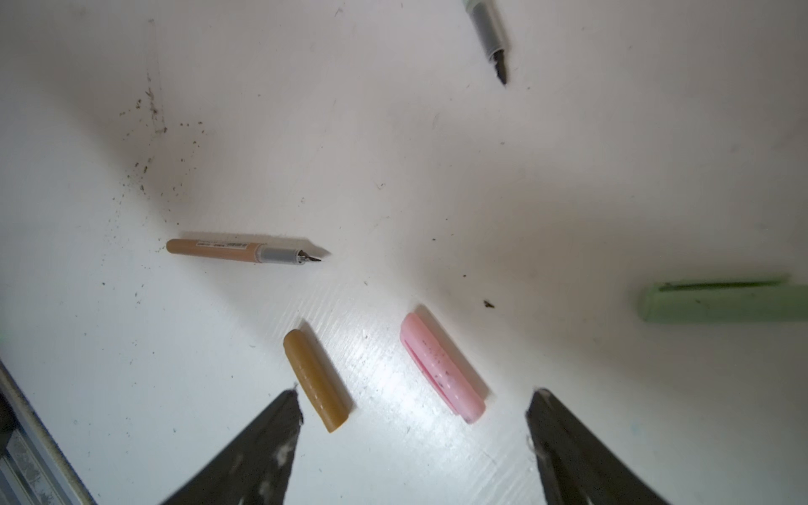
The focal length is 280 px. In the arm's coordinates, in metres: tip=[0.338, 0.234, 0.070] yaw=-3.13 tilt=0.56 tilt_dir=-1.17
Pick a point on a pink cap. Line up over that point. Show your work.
Pink cap: at (441, 369)
Where the gripper would land: (435, 358)
Error right in the picture ≈ 0.003 m
Error up in the picture ≈ -0.005 m
Picture right, in the arm's axes = (cos(yaw), sin(yaw)) = (cos(-3.13), sin(-3.13)) = (-1.000, -0.012)
Picture up, in the arm's axes = (-sin(yaw), cos(yaw)) = (0.012, -1.000)
Move = error right × picture right + error up × picture up = 0.003 × (-1.000, -0.012) + (-0.005) × (0.012, -1.000) = (-0.003, 0.005) m
Goal = tip + move = (0.338, 0.234) + (-0.003, 0.005) = (0.335, 0.239) m
Length of the move = √((-0.003)² + 0.005²) = 0.006 m
Lined up already (within 0.02 m)? 0.006 < 0.02, so yes
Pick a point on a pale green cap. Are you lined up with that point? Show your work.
Pale green cap: at (721, 301)
Where the gripper would land: (435, 358)
Error right in the picture ≈ 0.121 m
Error up in the picture ≈ 0.032 m
Picture right, in the arm's axes = (cos(yaw), sin(yaw)) = (cos(-3.13), sin(-3.13)) = (-1.000, -0.012)
Picture up, in the arm's axes = (-sin(yaw), cos(yaw)) = (0.012, -1.000)
Move = error right × picture right + error up × picture up = 0.121 × (-1.000, -0.012) + 0.032 × (0.012, -1.000) = (-0.121, -0.033) m
Goal = tip + move = (0.338, 0.234) + (-0.121, -0.033) = (0.217, 0.201) m
Length of the move = √((-0.121)² + (-0.033)²) = 0.125 m
Lined up (within 0.02 m)? 0.125 ≥ 0.02, so no
